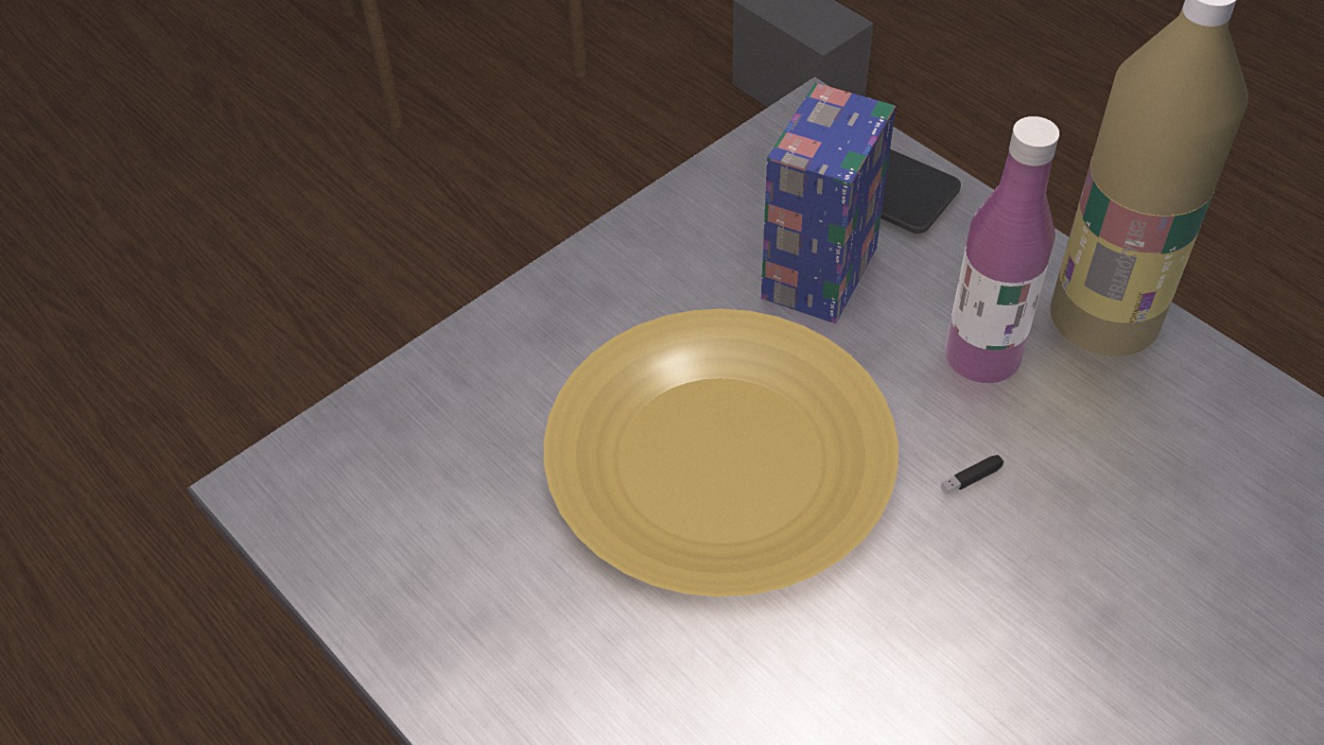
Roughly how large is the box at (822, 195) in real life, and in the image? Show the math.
Real span: about 18.0 cm
Edges: (807, 313), (837, 89)
Span in the image = sqrt((837 - 807)^2 + (313 - 89)^2) = 226 px
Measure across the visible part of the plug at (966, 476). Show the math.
Real span: about 5.2 cm
Edges: (942, 489), (1002, 459)
Span in the image = sqrt((1002 - 942)^2 + (489 - 459)^2) = 67 px
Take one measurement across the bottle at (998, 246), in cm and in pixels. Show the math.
Real span: about 5.8 cm
Edges: (967, 238), (1048, 260)
Span in the image = sqrt((1048 - 967)^2 + (260 - 238)^2) = 84 px
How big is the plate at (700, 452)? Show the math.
Real span: about 26.0 cm
Edges: (544, 452), (897, 452)
Span in the image = 897 - 544 = 353 px
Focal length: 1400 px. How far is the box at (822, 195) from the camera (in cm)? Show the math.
Distance from the camera = focal length * real span / span in the image = 1400 * 18.0 / 226 = 111.5 cm
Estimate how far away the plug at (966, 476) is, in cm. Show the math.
Distance from the camera = focal length * real span / span in the image = 1400 * 5.2 / 67 = 108.7 cm
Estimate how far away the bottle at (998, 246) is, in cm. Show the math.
Distance from the camera = focal length * real span / span in the image = 1400 * 5.8 / 84 = 96.7 cm
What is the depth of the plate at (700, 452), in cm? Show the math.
Distance from the camera = focal length * real span / span in the image = 1400 * 26.0 / 353 = 103.1 cm
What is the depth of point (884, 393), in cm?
108.6
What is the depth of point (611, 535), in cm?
99.2
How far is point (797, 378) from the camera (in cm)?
108.6
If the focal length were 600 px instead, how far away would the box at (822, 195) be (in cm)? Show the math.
Distance from the camera = focal length * real span / span in the image = 600 * 18.0 / 226 = 47.8 cm
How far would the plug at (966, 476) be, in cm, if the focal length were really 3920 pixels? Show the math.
Distance from the camera = focal length * real span / span in the image = 3920 * 5.2 / 67 = 304.2 cm
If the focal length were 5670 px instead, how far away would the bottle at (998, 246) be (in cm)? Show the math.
Distance from the camera = focal length * real span / span in the image = 5670 * 5.8 / 84 = 391.5 cm
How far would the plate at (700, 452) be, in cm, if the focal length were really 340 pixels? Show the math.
Distance from the camera = focal length * real span / span in the image = 340 * 26.0 / 353 = 25.0 cm
